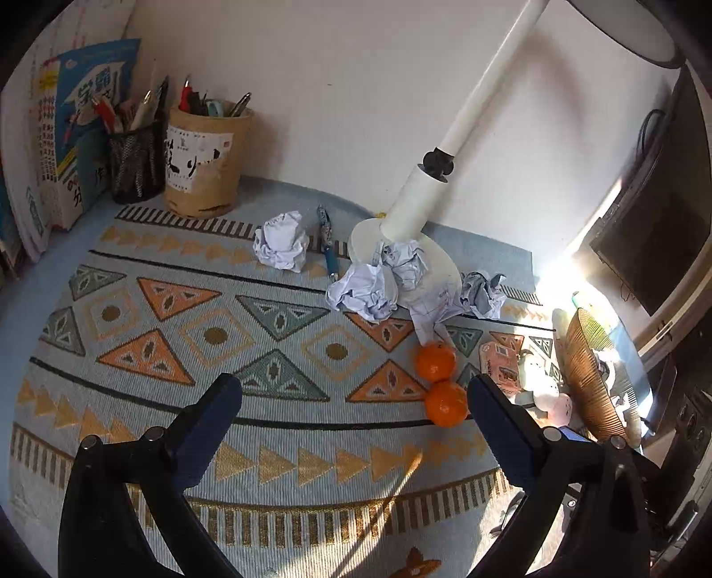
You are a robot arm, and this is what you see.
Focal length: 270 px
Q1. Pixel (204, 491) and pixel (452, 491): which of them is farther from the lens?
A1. pixel (452, 491)

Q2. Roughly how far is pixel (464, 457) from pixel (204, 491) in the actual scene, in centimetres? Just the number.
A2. 20.6

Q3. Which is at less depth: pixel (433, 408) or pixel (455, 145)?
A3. pixel (433, 408)

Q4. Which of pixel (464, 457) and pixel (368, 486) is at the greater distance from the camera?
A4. pixel (464, 457)

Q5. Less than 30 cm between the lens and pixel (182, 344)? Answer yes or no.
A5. Yes

